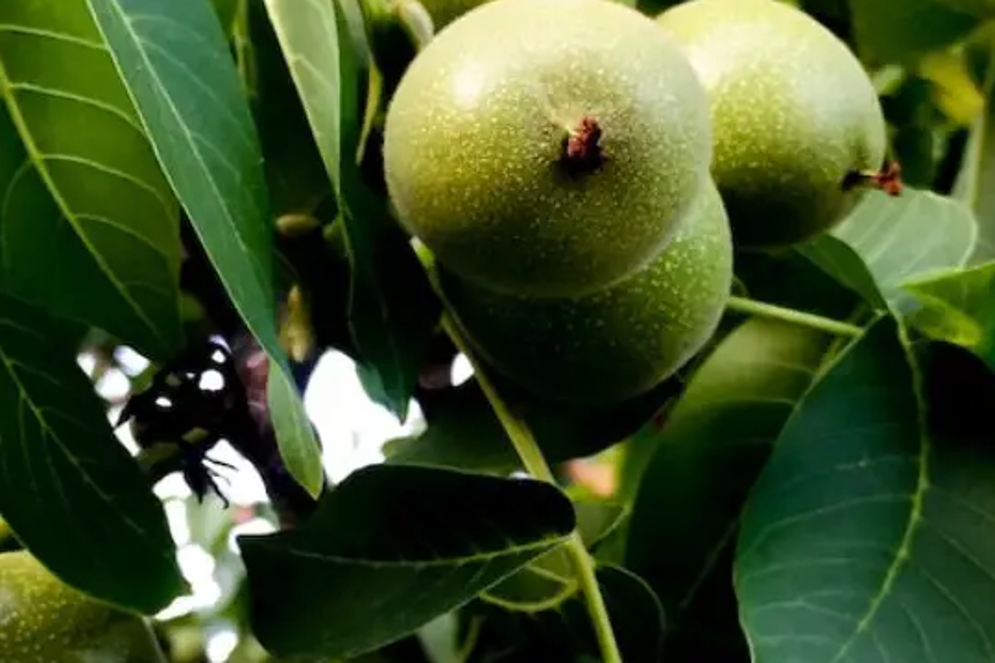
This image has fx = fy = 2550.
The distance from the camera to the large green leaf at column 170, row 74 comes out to 34.1 cm.
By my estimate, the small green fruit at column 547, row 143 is 35.5 cm from the camera.
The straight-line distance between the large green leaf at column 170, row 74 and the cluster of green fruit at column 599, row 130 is 5.9 cm.
